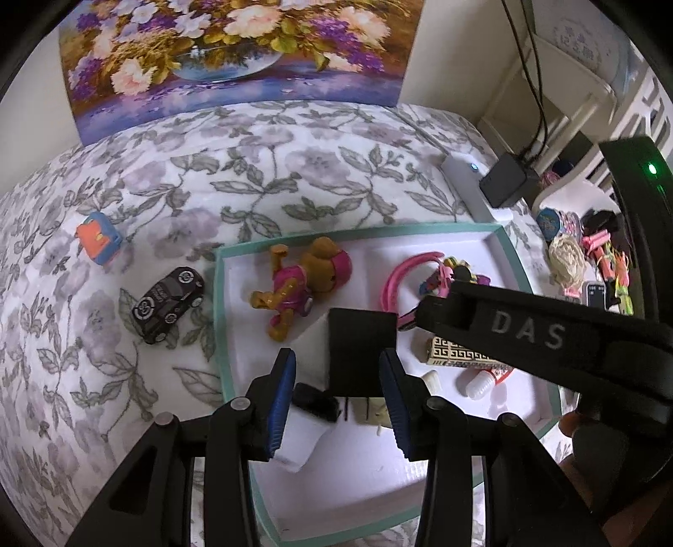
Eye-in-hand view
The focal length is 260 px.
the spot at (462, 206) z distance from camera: 29 centimetres
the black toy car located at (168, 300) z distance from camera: 17 centimetres
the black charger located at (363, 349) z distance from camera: 14 centimetres
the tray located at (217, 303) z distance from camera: 17 centimetres
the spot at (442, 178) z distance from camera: 30 centimetres
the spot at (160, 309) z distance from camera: 16 centimetres
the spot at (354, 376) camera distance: 14 centimetres
